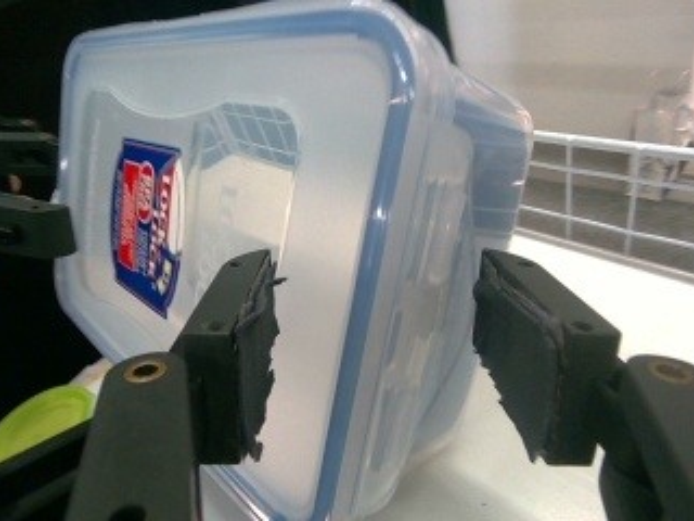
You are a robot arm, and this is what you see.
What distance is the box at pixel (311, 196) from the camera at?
Looks like 13.3 cm.

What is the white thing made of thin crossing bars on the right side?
A wire rack or basket

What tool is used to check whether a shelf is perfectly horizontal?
A spirit level

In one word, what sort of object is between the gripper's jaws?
Container

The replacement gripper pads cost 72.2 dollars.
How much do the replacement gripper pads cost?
The replacement gripper pads cost 72.2 dollars.

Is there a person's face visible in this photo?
No, there is no face in view.

